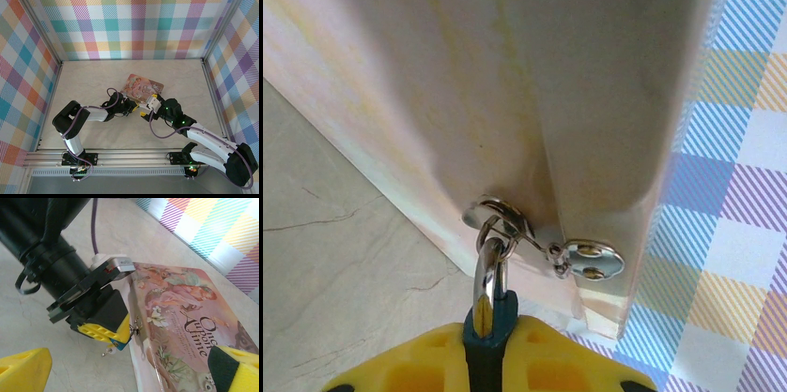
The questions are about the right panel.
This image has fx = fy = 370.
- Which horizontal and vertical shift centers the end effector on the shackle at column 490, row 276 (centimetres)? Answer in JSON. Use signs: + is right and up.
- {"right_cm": 0.1, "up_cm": 2.3}
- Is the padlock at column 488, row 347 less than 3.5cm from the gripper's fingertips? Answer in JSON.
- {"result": true}
